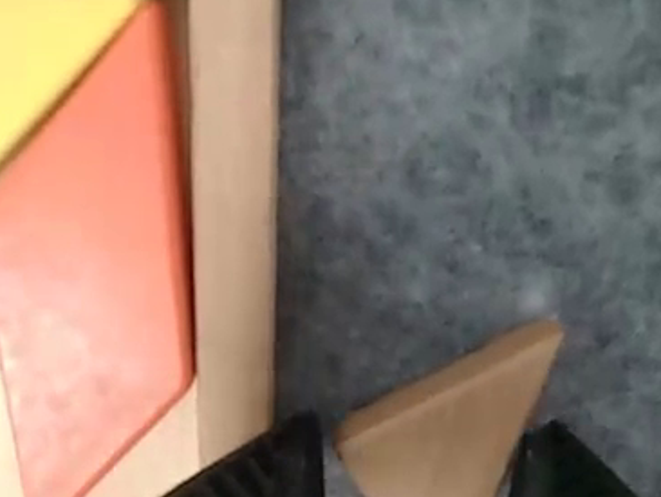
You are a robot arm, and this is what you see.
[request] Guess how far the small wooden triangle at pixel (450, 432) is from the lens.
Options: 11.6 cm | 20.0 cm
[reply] 11.6 cm
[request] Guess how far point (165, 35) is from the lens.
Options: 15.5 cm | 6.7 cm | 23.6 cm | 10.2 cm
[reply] 10.2 cm
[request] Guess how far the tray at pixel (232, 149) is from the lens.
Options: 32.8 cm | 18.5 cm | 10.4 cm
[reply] 10.4 cm
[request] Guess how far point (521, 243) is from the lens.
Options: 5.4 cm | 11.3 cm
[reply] 11.3 cm
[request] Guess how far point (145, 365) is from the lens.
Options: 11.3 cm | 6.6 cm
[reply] 11.3 cm
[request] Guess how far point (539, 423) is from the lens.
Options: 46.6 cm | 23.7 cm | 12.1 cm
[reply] 12.1 cm
